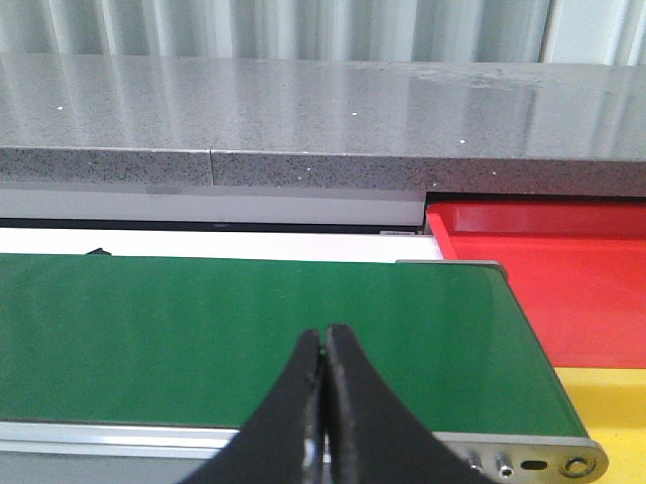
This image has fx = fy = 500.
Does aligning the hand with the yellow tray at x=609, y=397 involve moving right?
yes
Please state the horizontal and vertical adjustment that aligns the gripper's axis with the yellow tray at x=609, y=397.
The gripper should go 0.175 m to the right and 0.136 m down.
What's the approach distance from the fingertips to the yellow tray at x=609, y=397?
The yellow tray at x=609, y=397: 0.159 m.
